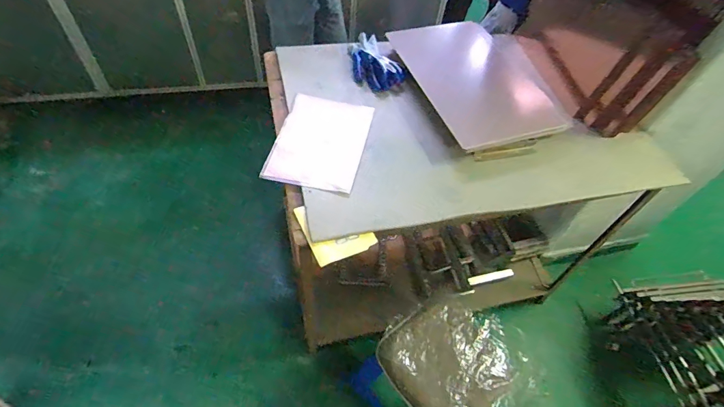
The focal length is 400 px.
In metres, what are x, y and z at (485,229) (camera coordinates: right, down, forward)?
(0.526, 0.112, 1.691)

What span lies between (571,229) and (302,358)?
1154mm

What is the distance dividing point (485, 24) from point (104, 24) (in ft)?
5.701

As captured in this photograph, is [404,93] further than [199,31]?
No

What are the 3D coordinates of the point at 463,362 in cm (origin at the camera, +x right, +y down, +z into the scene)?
(29.1, 45.8, 114.4)

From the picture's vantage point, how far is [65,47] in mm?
1900

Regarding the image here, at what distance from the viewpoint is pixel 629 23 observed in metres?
1.173

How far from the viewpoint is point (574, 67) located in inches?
51.24

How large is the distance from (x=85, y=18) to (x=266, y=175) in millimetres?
1573

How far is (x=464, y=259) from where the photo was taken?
1718 mm

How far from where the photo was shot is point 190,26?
1935mm

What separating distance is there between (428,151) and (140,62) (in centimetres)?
170.9

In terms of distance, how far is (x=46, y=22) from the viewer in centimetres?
183.5

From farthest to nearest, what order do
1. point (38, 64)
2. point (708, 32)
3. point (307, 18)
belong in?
point (38, 64)
point (307, 18)
point (708, 32)

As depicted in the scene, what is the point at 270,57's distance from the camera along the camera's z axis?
4.122 feet

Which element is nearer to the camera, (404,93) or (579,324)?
(404,93)

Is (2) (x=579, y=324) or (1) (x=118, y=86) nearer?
(2) (x=579, y=324)

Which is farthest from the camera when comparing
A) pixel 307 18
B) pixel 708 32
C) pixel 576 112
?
pixel 307 18

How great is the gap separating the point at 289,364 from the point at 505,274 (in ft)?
3.347

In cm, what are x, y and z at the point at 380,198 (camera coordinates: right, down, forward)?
(4.3, -1.2, 94.1)

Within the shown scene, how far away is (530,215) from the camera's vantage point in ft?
5.217

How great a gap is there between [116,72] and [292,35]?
95.8cm

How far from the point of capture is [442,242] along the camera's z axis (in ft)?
5.618
